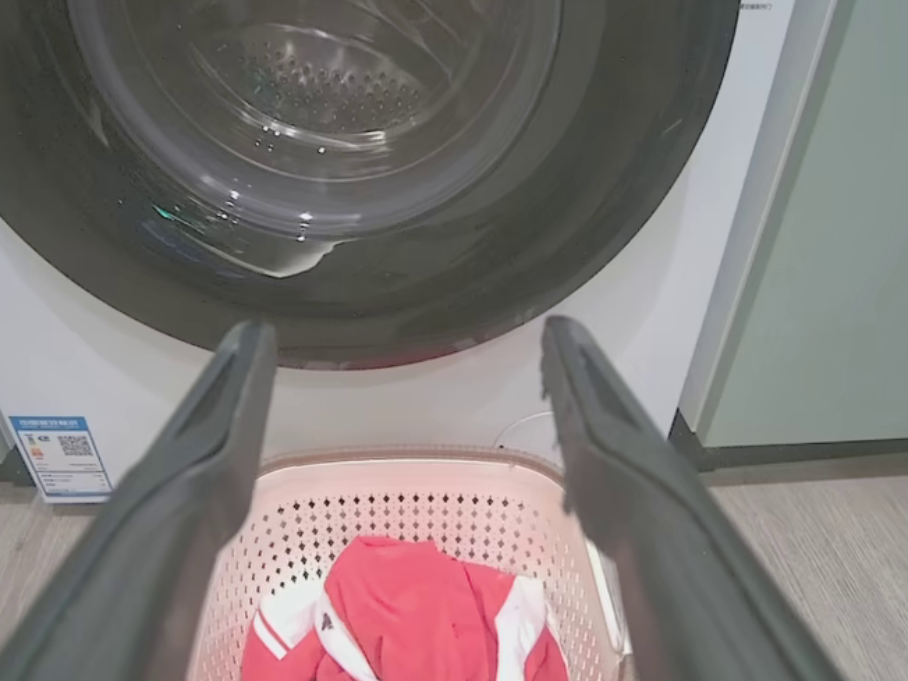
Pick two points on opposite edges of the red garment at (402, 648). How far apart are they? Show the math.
Actual span ≈ 24.9 cm
Edge pixels: (245, 648), (557, 648)
Span in pixels = 557 − 245 = 312 px
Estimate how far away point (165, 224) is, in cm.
48.2
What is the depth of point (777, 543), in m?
0.675
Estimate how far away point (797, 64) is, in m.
0.465
